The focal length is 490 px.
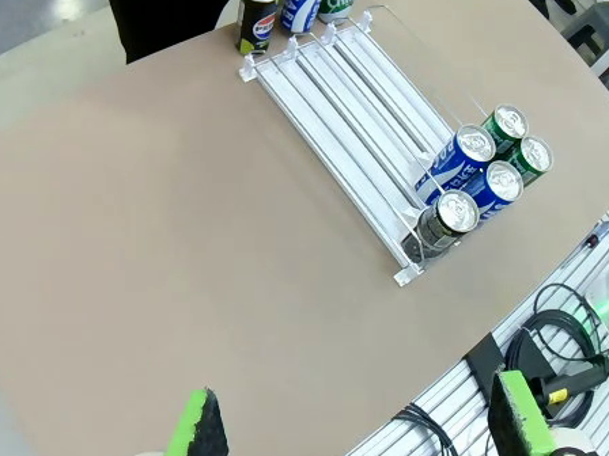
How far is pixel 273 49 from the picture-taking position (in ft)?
2.335

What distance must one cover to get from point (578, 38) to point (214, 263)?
2.444m

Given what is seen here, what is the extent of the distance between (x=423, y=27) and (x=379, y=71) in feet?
0.529

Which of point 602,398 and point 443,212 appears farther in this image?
point 602,398

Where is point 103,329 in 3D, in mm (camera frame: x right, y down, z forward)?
(-230, 114, 524)

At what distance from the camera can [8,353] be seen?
489mm

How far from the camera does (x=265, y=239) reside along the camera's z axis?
60.4 cm

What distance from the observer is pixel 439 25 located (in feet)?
2.710

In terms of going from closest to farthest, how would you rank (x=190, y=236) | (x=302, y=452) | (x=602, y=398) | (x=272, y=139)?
1. (x=302, y=452)
2. (x=190, y=236)
3. (x=272, y=139)
4. (x=602, y=398)

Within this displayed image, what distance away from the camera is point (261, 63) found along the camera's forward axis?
2.262ft

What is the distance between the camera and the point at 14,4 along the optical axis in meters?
1.729

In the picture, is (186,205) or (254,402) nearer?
(254,402)

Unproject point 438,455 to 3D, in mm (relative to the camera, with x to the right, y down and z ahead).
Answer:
(205, 351, 685)

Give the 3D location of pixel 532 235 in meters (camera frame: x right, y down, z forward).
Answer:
(0.346, 0.010, 0.697)

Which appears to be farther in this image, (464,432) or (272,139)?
(464,432)

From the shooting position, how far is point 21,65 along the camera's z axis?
1.602 m

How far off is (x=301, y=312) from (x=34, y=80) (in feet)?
5.123

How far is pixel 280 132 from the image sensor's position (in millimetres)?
664

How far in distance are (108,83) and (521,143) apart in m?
0.558

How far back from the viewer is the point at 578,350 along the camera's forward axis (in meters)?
0.808

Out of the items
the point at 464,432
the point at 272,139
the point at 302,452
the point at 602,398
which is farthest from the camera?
the point at 602,398

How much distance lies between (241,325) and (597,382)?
2.098ft

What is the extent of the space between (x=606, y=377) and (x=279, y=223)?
65.3 cm
